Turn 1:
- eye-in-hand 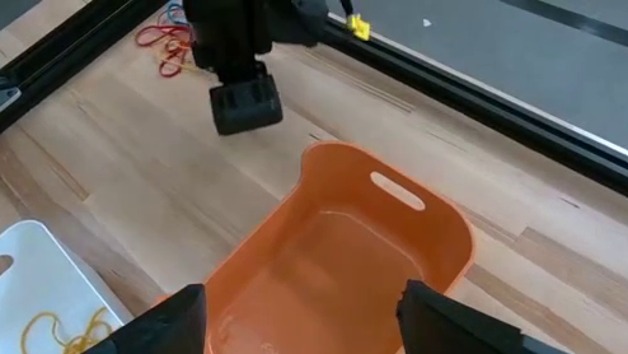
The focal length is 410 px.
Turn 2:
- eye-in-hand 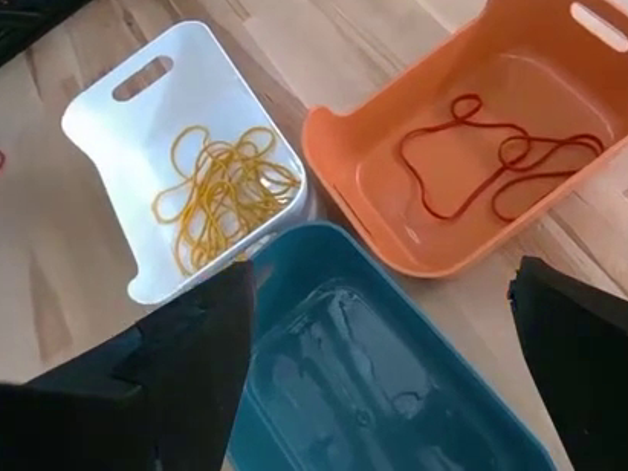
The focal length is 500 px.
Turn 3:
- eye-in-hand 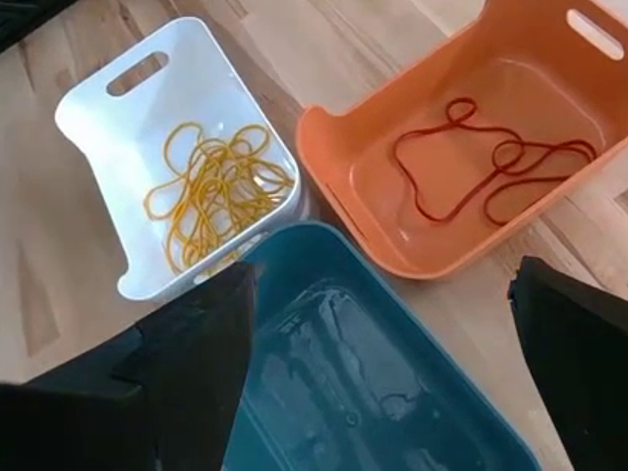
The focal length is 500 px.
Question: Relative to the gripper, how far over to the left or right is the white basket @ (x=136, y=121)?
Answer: 19.3 cm to the left

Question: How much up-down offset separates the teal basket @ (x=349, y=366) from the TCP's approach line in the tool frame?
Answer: 17.0 cm down

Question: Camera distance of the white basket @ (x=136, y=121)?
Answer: 43.5 cm

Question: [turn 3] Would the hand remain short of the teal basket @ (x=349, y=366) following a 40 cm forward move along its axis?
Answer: no

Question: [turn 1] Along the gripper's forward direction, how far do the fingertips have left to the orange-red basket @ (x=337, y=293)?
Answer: 20.8 cm

